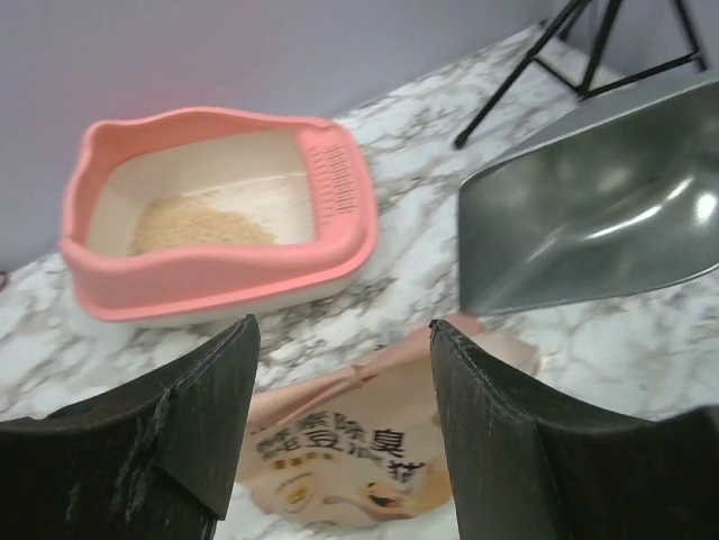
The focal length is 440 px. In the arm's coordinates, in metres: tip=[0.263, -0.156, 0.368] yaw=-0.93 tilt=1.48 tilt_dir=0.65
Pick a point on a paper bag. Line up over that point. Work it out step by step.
Paper bag: at (343, 450)
Going straight down, the gripper lands at: (371, 449)
Offset right in the image ≈ -0.022 m
Offset up in the image ≈ 0.007 m
Image right, in the arm's axes = (cos(yaw), sin(yaw)) = (cos(-0.93), sin(-0.93)) = (0.598, -0.802)
Image up, in the arm's axes = (-sin(yaw), cos(yaw)) = (0.802, 0.598)
Move = offset right * image right + offset up * image up = -0.022 * (0.598, -0.802) + 0.007 * (0.802, 0.598) = (-0.008, 0.022) m
New position = tip + move = (0.263, -0.156) + (-0.008, 0.022) = (0.255, -0.134) m
Distance to move = sqrt((-0.008)^2 + 0.022^2) = 0.023 m
Lined up before moving (within 0.02 m)? 0.023 >= 0.02, so no
